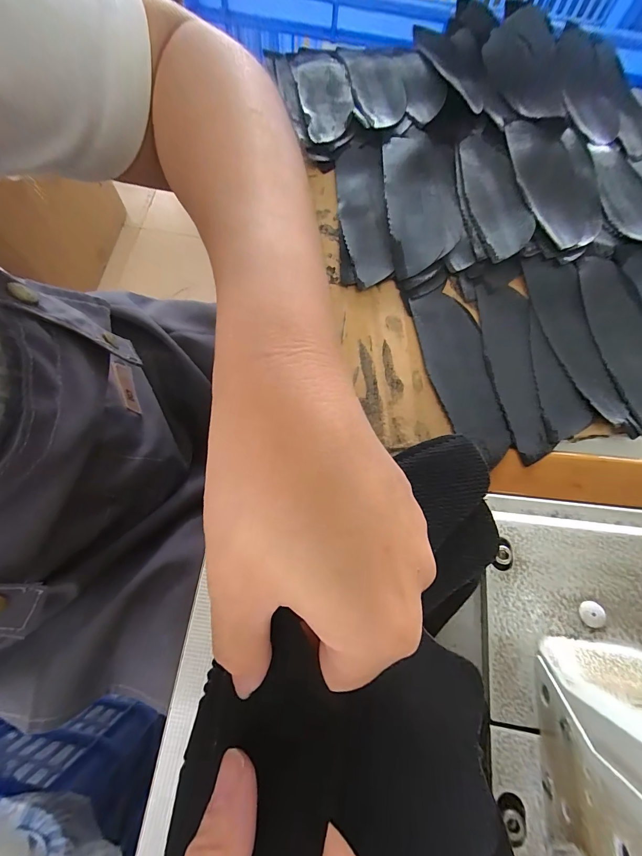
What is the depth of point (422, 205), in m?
0.265
